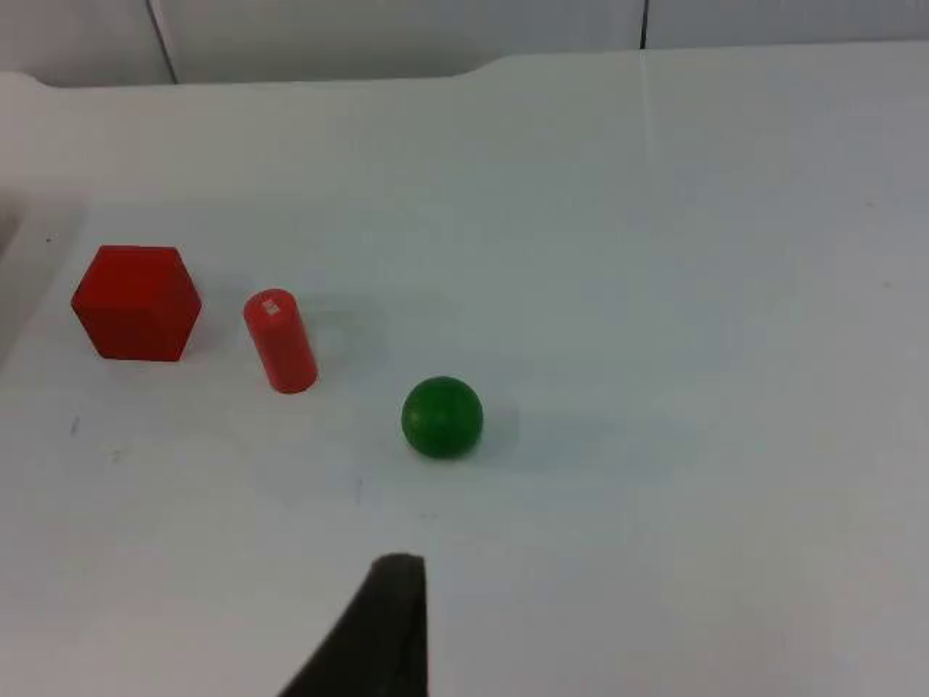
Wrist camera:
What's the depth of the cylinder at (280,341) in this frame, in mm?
480 millimeters
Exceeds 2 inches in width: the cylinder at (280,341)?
No
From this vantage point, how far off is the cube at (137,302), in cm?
50 centimeters
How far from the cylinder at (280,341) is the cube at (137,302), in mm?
90 millimeters
